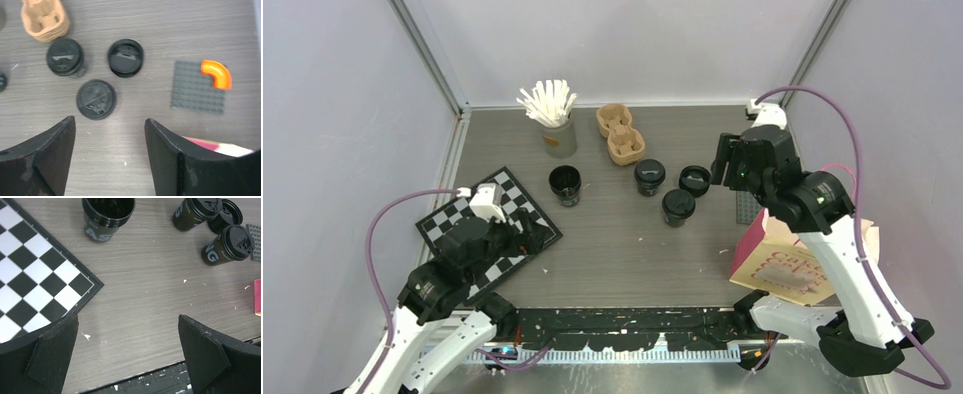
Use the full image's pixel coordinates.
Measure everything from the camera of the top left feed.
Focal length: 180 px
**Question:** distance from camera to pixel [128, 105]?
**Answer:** about 47 cm

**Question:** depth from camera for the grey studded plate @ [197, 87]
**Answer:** about 47 cm

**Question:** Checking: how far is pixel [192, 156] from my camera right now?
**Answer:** about 7 cm

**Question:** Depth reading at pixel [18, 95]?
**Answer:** about 48 cm

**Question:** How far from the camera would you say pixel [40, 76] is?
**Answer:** about 49 cm

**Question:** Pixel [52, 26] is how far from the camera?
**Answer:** about 42 cm

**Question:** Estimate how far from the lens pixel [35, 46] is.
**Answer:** about 50 cm

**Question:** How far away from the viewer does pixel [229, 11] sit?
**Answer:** about 51 cm

